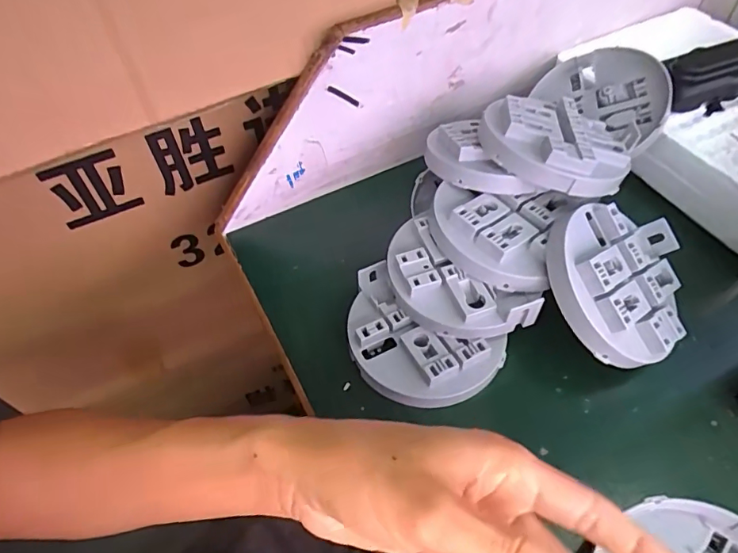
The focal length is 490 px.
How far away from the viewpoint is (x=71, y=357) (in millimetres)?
497

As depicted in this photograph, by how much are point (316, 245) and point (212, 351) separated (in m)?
0.22

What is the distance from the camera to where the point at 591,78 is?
16.28 inches

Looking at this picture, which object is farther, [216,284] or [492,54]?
[216,284]

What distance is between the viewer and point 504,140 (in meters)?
0.33

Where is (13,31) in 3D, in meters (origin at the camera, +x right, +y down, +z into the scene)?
(-0.242, -0.167, 0.328)

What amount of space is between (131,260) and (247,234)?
13.8 cm

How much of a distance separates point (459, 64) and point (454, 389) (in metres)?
0.26

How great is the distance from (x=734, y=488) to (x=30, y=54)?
1.716 ft

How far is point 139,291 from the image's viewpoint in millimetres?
493

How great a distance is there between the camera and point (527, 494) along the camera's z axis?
203 millimetres

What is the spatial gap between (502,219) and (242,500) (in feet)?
0.74

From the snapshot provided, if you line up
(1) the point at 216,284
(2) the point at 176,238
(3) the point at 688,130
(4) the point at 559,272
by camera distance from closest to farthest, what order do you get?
(4) the point at 559,272
(3) the point at 688,130
(2) the point at 176,238
(1) the point at 216,284

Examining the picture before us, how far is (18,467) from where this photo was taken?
0.26 meters

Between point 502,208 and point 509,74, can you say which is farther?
point 509,74

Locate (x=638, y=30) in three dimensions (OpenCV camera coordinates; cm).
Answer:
(25.3, -23.1, 47.8)

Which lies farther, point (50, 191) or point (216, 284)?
point (216, 284)

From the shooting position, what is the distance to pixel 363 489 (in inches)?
7.31

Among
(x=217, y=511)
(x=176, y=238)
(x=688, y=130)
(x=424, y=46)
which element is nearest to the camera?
(x=217, y=511)

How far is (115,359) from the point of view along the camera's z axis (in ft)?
1.73

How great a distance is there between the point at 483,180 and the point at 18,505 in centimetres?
33.9

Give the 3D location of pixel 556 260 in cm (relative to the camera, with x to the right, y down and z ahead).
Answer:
(11.3, -1.0, 30.3)

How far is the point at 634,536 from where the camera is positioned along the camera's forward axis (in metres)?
0.20
